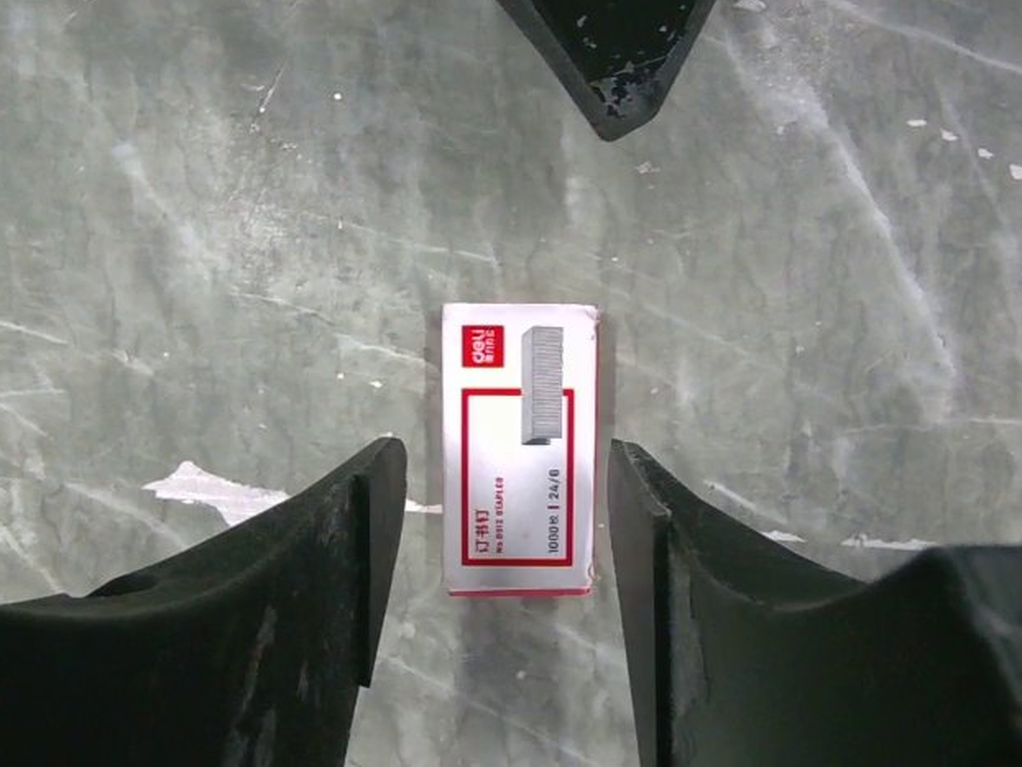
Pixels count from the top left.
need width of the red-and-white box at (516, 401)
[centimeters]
4 cm.
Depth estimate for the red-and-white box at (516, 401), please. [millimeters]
168 mm.
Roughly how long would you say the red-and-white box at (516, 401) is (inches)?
3 in.
